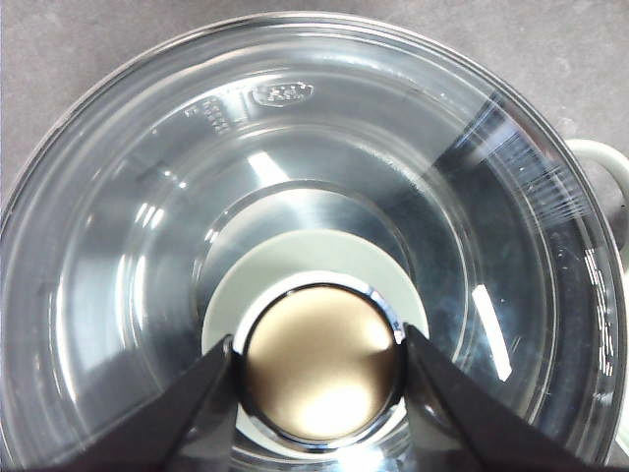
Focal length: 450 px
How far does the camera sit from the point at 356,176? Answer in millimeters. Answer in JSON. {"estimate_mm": 276}
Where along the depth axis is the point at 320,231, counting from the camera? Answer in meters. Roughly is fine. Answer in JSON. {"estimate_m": 0.14}
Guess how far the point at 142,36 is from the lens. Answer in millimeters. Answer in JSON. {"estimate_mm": 305}
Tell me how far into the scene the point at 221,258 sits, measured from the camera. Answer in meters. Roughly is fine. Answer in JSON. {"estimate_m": 0.27}
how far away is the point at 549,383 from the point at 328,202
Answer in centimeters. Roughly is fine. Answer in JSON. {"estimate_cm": 15}
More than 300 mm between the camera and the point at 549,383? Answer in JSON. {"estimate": false}
